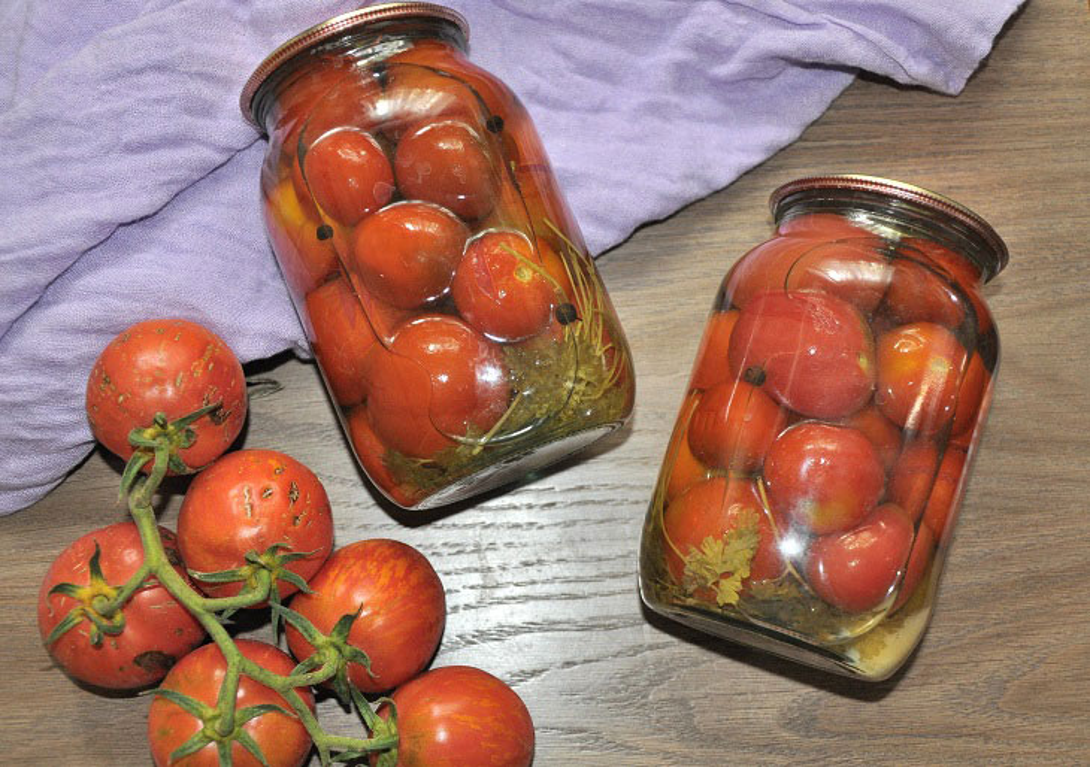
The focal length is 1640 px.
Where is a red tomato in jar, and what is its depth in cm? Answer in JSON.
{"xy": [814, 270], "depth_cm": 59.0}
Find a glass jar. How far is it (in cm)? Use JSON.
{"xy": [430, 258], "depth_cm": 58.5}
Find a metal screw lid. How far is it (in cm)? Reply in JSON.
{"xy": [904, 196], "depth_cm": 58.4}
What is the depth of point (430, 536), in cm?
65.8
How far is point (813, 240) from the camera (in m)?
0.603
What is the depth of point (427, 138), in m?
0.587
